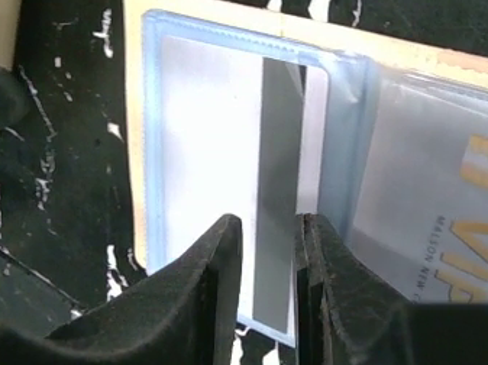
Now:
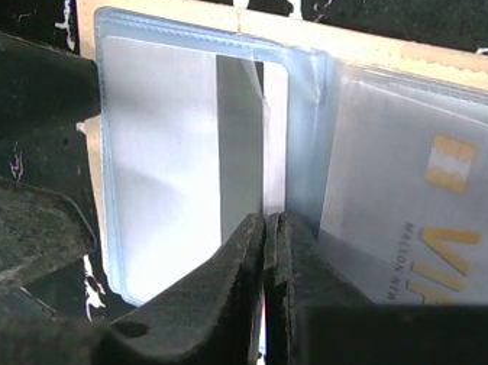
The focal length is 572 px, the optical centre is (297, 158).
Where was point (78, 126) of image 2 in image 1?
[110, 128]
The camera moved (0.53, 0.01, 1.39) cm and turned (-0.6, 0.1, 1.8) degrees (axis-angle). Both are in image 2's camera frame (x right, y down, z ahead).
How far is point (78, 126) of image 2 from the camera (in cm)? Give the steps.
In image 1: (110, 128)
Lens distortion: small
With the camera's turn undone = (110, 128) rotated by (0.6, -0.1, -1.8) degrees = (108, 128)
Parallax in x = 108 - 78 = 30 px
Pixels from centre = 108 - 297 = -189 px
Depth = (focal length · move right - pixels from centre · move ahead) / parallax = (572 · 0.53 - (-189) · 1.39) / 30 = (303.16 - (-262.71)) / 30 = 565.87 / 30 = 18.9 cm
